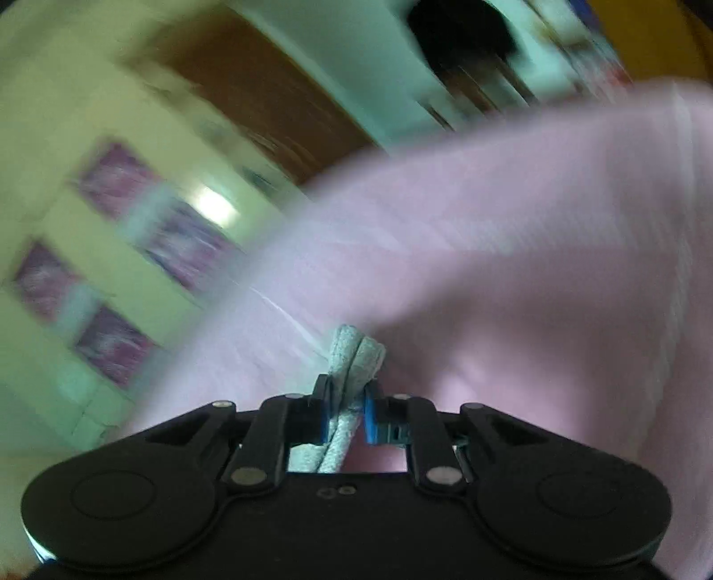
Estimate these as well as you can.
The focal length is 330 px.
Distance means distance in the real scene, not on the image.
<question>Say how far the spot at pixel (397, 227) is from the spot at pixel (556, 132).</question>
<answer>Around 22.6 cm</answer>
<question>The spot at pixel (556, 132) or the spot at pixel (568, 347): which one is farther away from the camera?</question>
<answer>The spot at pixel (556, 132)</answer>
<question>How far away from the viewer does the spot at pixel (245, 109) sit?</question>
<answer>Around 212.2 cm</answer>
